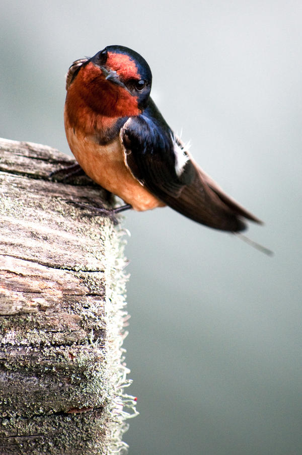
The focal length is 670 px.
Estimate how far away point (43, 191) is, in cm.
31.4
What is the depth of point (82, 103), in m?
0.325
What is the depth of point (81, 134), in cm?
32.7
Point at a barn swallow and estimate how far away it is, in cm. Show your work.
Position in the image: (138, 142)
Endpoints: (70, 67), (232, 231)
Size in pixels = sqrt((232 - 70)^2 + (231 - 67)^2) = 231 px
Actual size: about 11.3 cm
Depth = focal length * actual size / size in pixels = 670 * 11.3 / 231 = 32.8 cm
